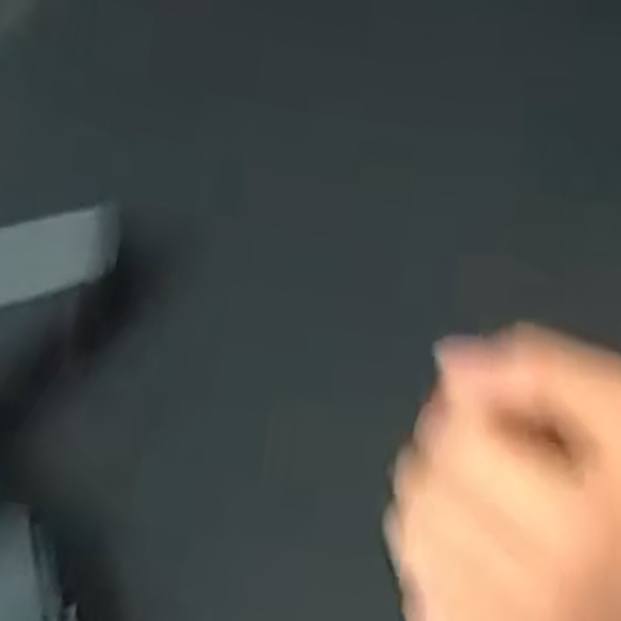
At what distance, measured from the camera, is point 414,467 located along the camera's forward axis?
34.6 centimetres

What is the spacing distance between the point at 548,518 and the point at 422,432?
4.6 centimetres

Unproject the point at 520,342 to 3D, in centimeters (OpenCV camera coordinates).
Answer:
(6.6, 1.0, 34.7)

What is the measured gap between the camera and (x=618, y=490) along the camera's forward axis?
32.4cm

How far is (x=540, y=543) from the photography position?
1.065ft

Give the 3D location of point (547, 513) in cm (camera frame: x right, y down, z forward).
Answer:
(6.8, 5.8, 32.5)

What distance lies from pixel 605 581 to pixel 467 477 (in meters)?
0.05

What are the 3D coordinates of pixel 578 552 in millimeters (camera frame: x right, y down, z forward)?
(77, 68, 322)

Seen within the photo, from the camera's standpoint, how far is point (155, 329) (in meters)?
0.42

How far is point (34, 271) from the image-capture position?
0.35 meters

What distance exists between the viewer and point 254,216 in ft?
1.51

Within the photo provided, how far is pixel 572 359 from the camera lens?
344mm

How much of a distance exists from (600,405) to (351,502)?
0.15 m

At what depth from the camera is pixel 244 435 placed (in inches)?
17.66

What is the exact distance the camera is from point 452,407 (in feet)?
1.13
